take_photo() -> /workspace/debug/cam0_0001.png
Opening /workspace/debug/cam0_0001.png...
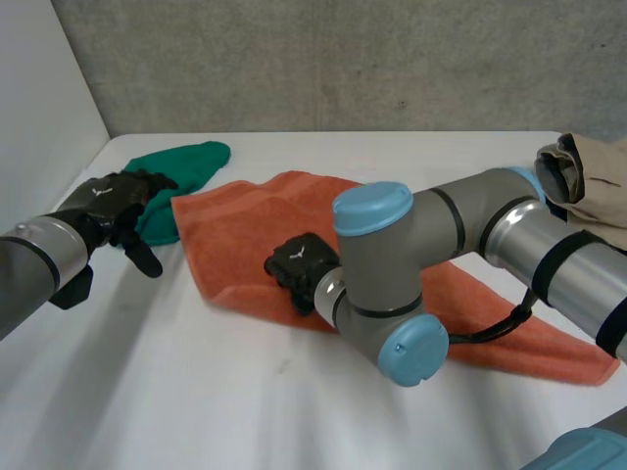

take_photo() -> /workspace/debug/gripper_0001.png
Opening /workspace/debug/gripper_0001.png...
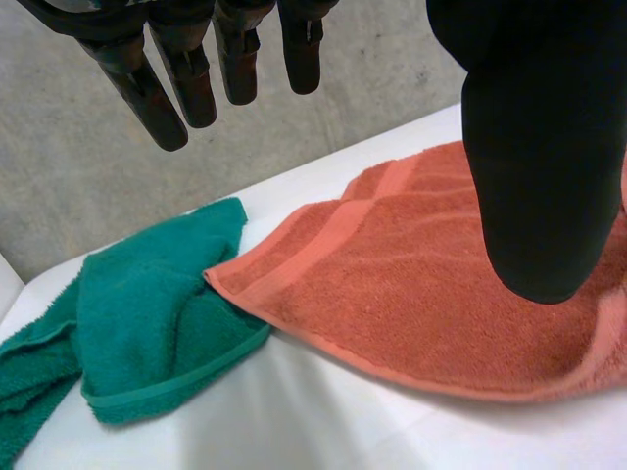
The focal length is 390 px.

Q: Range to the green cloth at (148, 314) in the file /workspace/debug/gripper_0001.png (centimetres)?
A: approx. 30.2cm
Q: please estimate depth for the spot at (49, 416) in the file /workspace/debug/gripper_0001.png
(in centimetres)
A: approx. 29.2cm
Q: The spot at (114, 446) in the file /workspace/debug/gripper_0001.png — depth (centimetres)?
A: approx. 25.3cm
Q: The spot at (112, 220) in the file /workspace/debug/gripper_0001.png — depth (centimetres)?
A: approx. 62.6cm
